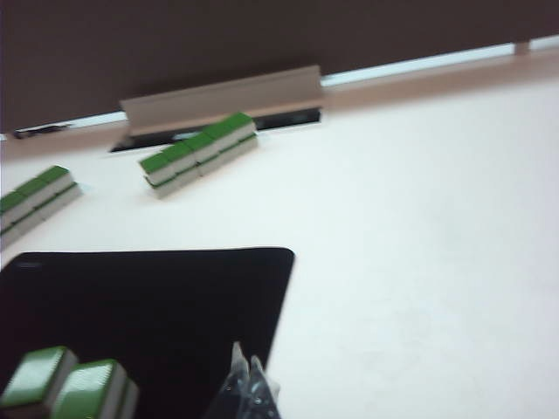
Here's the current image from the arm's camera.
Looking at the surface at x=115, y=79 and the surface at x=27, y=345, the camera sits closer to the surface at x=27, y=345.
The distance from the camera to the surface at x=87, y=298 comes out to 40 cm.
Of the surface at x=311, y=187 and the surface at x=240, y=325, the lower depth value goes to the surface at x=240, y=325.
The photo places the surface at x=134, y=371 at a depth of 32 cm.
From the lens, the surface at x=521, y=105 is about 52 cm away.
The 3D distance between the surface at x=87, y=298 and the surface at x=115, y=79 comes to 49 cm.
